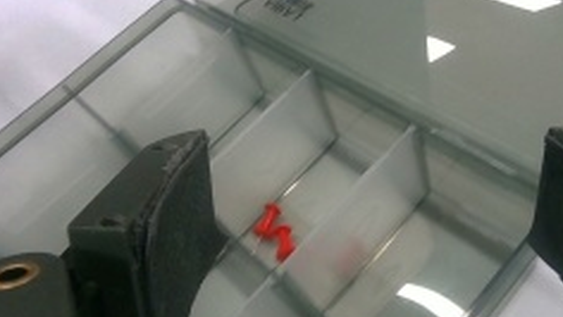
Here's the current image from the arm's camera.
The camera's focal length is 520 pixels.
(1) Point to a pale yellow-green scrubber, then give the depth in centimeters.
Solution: No pale yellow-green scrubber in view, so I can't say.
